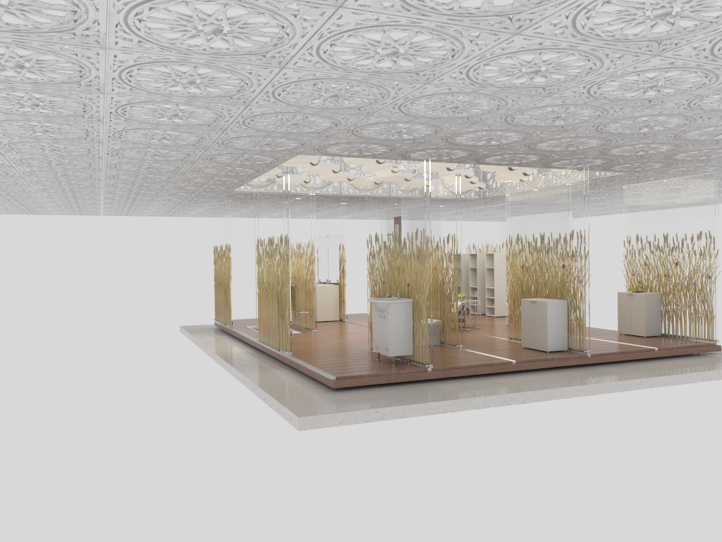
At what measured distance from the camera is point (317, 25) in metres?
3.88

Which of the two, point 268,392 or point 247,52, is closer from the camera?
point 247,52

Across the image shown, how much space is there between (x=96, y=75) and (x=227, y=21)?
1684 mm

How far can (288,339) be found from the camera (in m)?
8.92

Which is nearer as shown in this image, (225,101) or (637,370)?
(225,101)

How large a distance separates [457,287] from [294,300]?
176 inches

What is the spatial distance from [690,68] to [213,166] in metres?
6.65

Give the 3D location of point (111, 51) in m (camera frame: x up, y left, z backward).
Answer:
(1.51, 1.72, -4.31)

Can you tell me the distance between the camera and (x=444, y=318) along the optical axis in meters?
9.68

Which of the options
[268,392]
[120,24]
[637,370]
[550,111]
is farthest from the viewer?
[637,370]

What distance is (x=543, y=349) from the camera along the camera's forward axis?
29.1ft

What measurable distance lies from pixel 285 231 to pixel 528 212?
3.79m

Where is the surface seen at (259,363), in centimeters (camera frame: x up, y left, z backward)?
(-136, 151, -927)

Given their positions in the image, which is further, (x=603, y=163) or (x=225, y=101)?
(x=603, y=163)

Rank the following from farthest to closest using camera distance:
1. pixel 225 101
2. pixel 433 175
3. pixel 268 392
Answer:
pixel 433 175
pixel 268 392
pixel 225 101

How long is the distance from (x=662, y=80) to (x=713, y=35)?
3.48 ft

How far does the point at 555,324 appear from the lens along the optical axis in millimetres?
8853

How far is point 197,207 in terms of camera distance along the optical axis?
16.6 meters

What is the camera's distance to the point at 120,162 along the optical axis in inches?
356

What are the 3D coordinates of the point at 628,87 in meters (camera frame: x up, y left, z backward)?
(1.59, -2.31, -5.41)

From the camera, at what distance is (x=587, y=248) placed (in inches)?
340

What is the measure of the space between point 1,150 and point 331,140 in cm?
425

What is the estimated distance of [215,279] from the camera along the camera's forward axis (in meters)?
14.2
